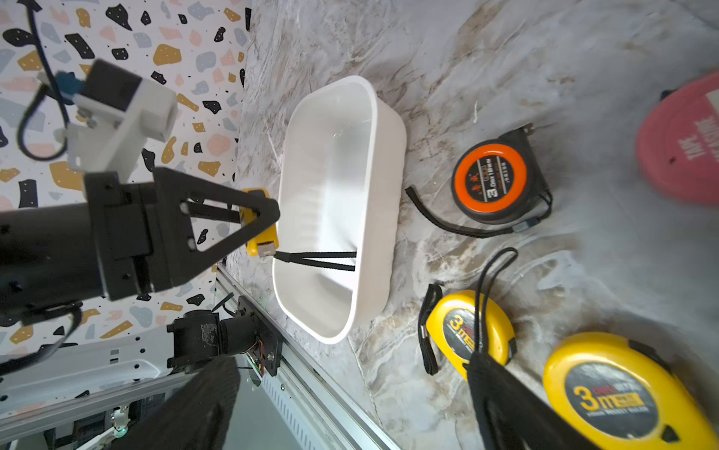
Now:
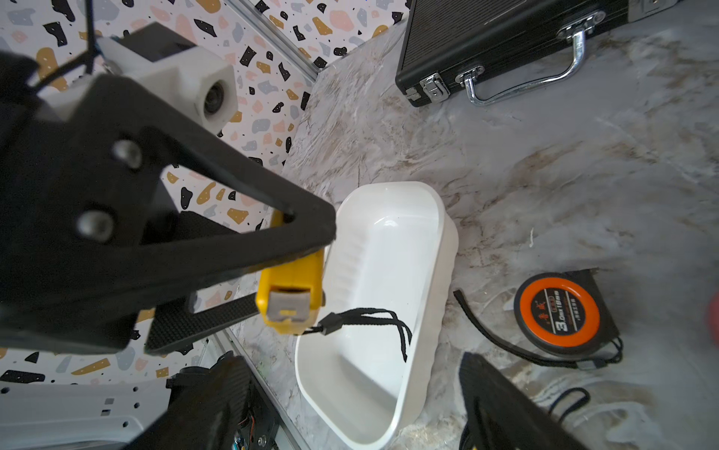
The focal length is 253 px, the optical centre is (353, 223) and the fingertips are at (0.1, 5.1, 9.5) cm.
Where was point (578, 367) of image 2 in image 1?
[513, 230]
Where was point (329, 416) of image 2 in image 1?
[306, 323]
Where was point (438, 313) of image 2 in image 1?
[390, 213]
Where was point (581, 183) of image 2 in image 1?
[525, 32]
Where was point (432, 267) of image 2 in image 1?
[370, 168]
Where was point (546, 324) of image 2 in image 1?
[478, 194]
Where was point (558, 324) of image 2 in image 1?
[489, 192]
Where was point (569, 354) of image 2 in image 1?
[502, 219]
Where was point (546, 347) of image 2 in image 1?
[481, 217]
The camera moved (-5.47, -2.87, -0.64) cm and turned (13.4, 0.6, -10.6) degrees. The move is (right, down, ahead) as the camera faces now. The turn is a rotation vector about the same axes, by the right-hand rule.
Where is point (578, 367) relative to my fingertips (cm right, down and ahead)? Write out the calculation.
Same point in image 1: (513, 230)
Lens distortion: small
With the camera's turn undone = (513, 230) rotated by (-13.4, -0.6, 10.6) degrees = (507, 321)
Disparity in x = 507 − 578 = -71 px
Pixels from centre = 507 − 353 = 154 px
Depth = (focal length × move right − pixels from centre × move ahead) ÷ disparity = (253 × (-5.47) − 154 × (-0.64)) ÷ (-71) = (-1383.91 − (-98.56)) ÷ (-71) = -1285.35 ÷ (-71) = 18.1 cm
Right of the camera ≈ 16.1 cm
Down from the camera ≈ 9.7 cm
Offset = (right, down, depth) − fingertips = (16.1, 9.7, 18.1) − (0.1, 5.1, 9.5) = (16.0, 4.6, 8.6) cm
Between the fingers? no
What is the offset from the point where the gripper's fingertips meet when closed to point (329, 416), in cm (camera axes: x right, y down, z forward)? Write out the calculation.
Same point in image 1: (306, 323)
Lens distortion: small
With the camera's turn undone = (306, 323) rotated by (-13.4, -0.6, 10.6) degrees = (271, 387)
Disparity in x = 271 − 329 = -58 px
Pixels from centre = 271 − 353 = -82 px
Depth = (focal length × move right − pixels from centre × move ahead) ÷ disparity = (253 × (-5.47) − (-82) × (-0.64)) ÷ (-58) = (-1383.91 − 52.48) ÷ (-58) = -1436.39 ÷ (-58) = 24.8 cm
Right of the camera ≈ -2.4 cm
Down from the camera ≈ 17.7 cm
Offset = (right, down, depth) − fingertips = (-2.4, 17.7, 24.8) − (0.1, 5.1, 9.5) = (-2.5, 12.6, 15.3) cm
Between the fingers? no
